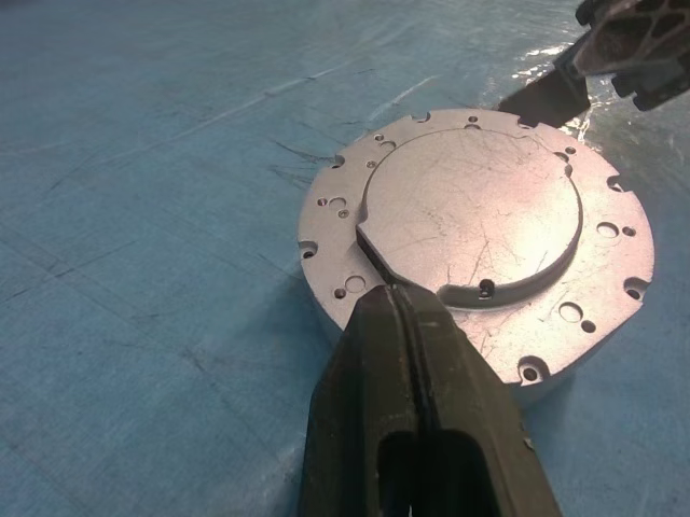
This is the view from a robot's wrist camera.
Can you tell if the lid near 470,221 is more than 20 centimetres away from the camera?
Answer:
No.
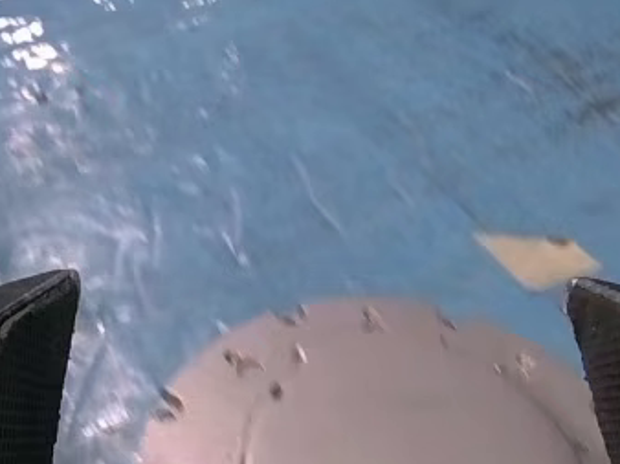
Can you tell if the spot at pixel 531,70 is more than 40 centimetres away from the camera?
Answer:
No.
